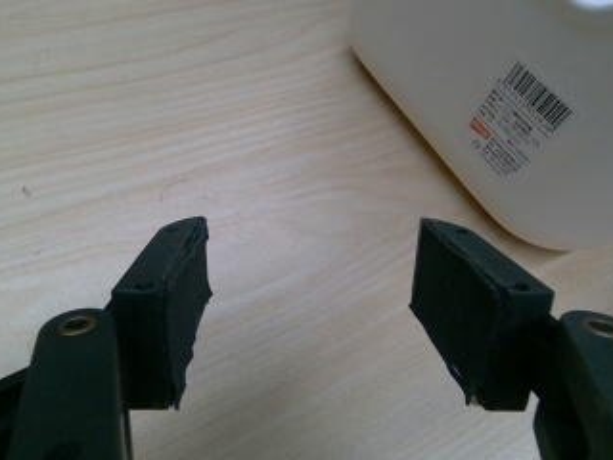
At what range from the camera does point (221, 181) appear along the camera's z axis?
0.175 meters

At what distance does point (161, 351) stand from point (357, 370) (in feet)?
0.298

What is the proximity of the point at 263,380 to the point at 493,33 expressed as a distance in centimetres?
13.8

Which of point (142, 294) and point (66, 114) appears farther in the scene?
point (66, 114)

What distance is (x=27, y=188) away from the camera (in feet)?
0.515

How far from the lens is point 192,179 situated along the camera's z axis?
6.80 inches

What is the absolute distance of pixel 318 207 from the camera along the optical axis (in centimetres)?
17.6

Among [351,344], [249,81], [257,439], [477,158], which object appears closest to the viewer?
[257,439]

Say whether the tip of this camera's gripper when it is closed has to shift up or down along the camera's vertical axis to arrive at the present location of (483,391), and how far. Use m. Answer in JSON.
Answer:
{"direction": "down", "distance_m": 0.023}

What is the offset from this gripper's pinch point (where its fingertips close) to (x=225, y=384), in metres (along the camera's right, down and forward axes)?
(-0.028, 0.042, 0.019)

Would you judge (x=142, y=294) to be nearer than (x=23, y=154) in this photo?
Yes

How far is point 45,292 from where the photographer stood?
0.138 metres

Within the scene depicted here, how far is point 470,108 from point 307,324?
10.2 centimetres

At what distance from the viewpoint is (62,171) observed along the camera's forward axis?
0.538 feet

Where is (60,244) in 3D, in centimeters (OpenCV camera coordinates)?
(-9.1, 0.5, 14.8)

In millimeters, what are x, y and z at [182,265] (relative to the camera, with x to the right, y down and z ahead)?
(-25, 7, 81)

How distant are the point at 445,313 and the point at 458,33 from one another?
11.3cm

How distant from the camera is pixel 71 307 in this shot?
13.7 centimetres

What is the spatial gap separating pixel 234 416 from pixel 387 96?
17.0 centimetres

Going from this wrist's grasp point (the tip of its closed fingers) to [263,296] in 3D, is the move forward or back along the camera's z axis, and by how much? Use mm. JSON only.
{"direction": "forward", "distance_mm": 37}

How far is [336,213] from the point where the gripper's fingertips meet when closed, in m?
0.065

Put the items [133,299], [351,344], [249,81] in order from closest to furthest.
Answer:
[133,299] → [351,344] → [249,81]

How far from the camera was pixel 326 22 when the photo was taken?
24.8 cm

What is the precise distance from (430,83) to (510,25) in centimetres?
4.2

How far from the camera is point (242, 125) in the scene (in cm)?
19.3

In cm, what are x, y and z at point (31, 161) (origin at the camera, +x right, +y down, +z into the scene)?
(-11.4, -2.8, 16.4)

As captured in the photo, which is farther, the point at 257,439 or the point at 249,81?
the point at 249,81
